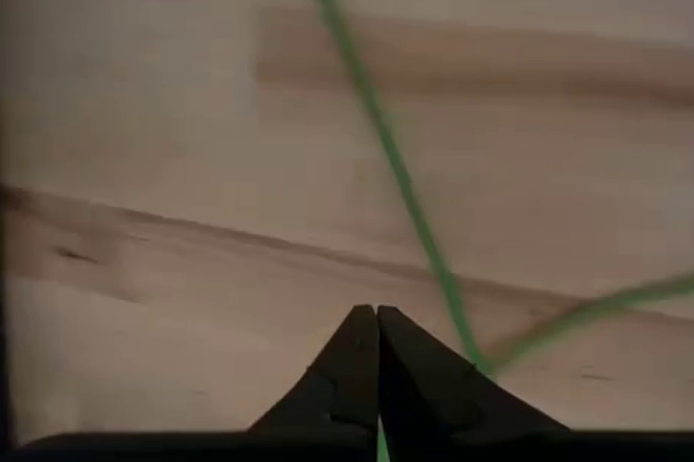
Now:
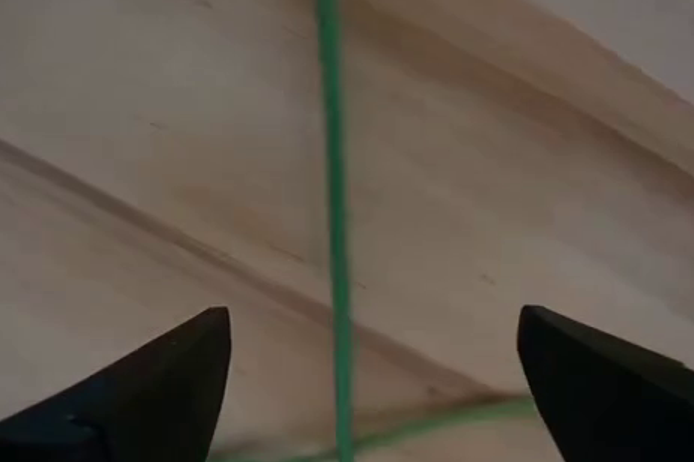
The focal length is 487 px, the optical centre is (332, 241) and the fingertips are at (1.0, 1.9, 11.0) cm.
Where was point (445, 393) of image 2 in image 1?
[545, 312]
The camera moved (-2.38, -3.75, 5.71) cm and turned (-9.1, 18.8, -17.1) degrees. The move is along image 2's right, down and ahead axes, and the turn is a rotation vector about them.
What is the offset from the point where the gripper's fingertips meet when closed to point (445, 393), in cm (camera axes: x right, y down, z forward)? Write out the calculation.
In image 1: (545, 312)
Lens distortion: small
With the camera's turn undone = (545, 312) rotated by (9.1, -18.8, 17.1) degrees = (357, 264)
Shift in y = 264 - 393 = -129 px
Pixels from centre = 264 - 241 = 23 px
Depth = (focal length · move down - pixels from centre · move ahead) / shift = (487 · (-3.75) - 23 · 5.71) / (-129) = (-1826.25 - 131.33) / (-129) = -1957.58 / (-129) = 15.2 cm
Right of the camera = (x - centre x) · depth / focal length = (445 - 332) · 15.2 / 487 = 3.5 cm
Down from the camera = (y - centre y) · depth / focal length = (393 - 241) · 15.2 / 487 = 4.7 cm
From the fingertips = (right, down, depth) - fingertips = (3.5, 4.7, 15.2) - (1.0, 1.9, 11.0) = (2.5, 2.8, 4.2) cm
Between the fingers? no
